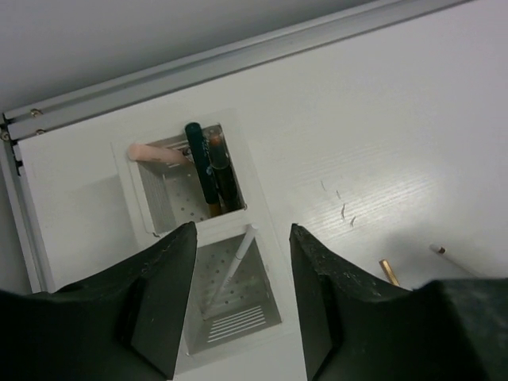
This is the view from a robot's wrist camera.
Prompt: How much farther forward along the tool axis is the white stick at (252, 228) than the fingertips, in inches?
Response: 2.0

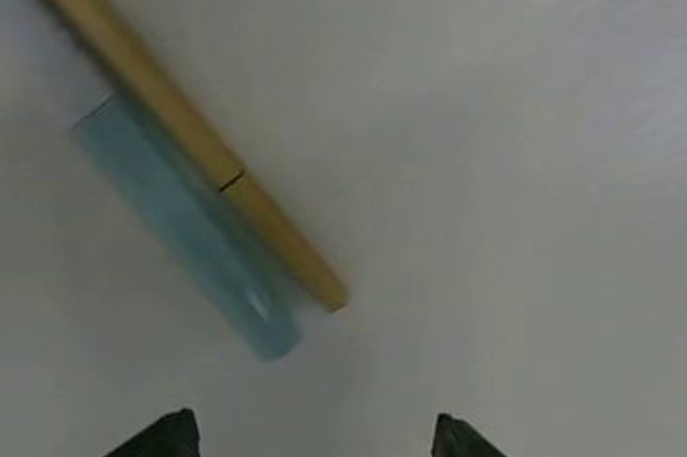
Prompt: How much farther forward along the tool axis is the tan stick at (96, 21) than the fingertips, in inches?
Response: 2.5

